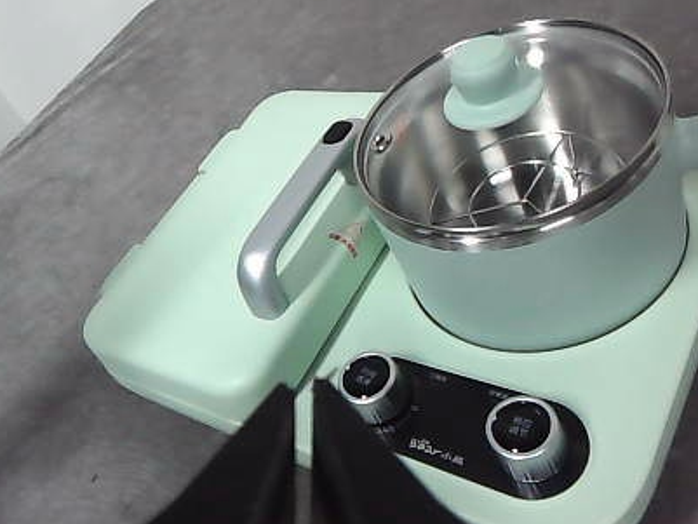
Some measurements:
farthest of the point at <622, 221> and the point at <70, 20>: point at <70, 20>
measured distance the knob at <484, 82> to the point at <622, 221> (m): 0.088
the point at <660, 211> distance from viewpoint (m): 0.375
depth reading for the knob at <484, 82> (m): 0.369
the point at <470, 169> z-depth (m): 0.412
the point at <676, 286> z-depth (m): 0.405
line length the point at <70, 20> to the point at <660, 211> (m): 1.175
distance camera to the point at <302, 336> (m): 0.446
